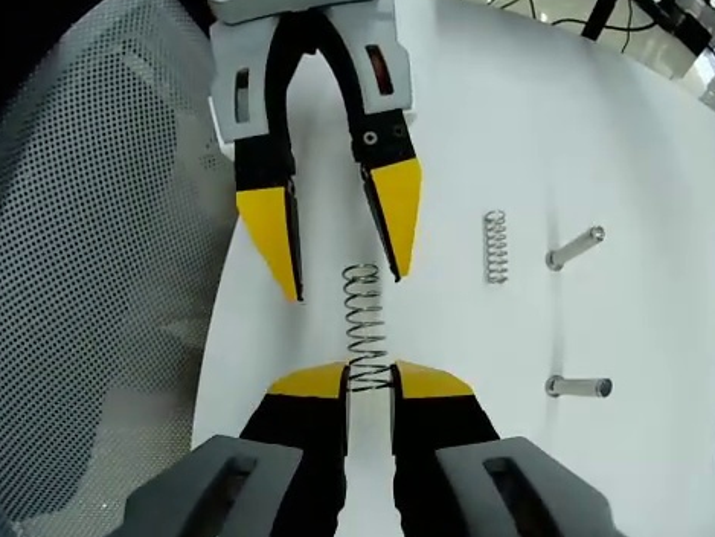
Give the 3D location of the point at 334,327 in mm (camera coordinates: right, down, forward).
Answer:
(-14, 38, 204)

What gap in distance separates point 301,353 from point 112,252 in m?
0.141

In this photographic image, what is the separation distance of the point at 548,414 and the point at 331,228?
0.206m

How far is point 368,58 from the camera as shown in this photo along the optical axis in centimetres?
11.6

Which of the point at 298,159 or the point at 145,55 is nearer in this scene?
the point at 145,55

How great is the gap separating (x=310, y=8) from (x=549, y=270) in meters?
0.230

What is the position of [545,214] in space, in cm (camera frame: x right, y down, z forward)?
(15.1, -3.9, 22.6)

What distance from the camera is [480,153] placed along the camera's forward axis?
24.2 cm

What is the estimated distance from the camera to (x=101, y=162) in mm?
149

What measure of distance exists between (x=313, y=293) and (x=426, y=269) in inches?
3.02

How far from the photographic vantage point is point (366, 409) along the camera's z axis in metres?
0.189

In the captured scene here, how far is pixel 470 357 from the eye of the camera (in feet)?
0.648

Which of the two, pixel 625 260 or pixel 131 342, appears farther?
pixel 625 260

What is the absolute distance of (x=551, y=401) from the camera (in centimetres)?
18.6

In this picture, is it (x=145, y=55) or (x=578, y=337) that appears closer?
(x=145, y=55)

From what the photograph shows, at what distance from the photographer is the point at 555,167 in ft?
0.785

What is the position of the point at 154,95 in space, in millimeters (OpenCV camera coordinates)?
(-143, -114, 168)

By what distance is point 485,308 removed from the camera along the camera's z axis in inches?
8.13

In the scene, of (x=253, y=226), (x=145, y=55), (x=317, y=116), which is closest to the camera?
(x=253, y=226)

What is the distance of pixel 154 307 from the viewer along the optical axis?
0.662ft

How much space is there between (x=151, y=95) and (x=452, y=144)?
236 mm

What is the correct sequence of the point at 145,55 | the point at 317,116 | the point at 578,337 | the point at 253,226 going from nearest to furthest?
the point at 253,226 < the point at 145,55 < the point at 578,337 < the point at 317,116

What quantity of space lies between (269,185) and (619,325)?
0.901 feet
